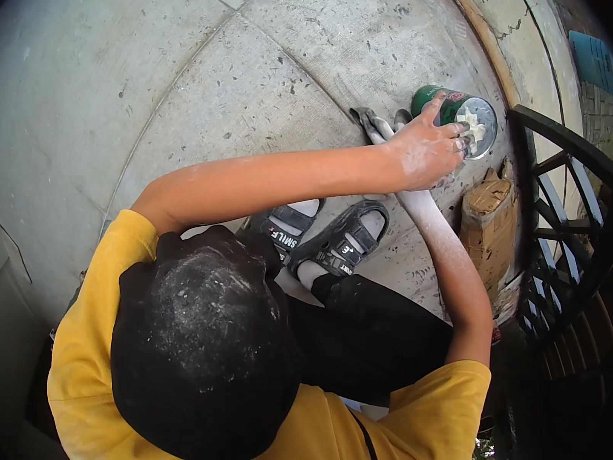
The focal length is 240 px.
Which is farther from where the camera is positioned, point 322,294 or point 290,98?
point 322,294

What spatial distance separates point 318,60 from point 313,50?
0.02 m

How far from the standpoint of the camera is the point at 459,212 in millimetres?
514

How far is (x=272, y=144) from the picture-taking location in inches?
15.94

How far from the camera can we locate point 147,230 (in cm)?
14.6

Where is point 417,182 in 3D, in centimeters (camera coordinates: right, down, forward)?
(12.2, -5.2, 23.5)

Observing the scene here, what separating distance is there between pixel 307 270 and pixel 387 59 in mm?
454

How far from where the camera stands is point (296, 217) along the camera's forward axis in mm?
440

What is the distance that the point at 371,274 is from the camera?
2.110ft

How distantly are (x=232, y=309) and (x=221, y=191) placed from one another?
0.13 metres

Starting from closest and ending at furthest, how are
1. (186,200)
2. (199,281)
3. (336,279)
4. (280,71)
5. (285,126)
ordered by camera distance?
(199,281) < (186,200) < (280,71) < (285,126) < (336,279)

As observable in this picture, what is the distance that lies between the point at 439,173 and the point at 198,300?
0.874 ft

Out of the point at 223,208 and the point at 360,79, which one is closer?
the point at 223,208

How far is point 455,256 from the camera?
299mm

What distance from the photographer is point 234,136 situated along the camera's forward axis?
38.8 cm

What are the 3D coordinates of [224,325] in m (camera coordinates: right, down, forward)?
(-0.034, 0.041, 0.089)

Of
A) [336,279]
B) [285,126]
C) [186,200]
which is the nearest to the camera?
[186,200]

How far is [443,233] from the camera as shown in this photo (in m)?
0.32

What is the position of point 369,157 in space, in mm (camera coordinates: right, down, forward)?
(61, -69, 213)

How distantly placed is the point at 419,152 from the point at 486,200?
0.34 m

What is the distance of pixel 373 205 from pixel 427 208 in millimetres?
142

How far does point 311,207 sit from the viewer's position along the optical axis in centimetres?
45.8
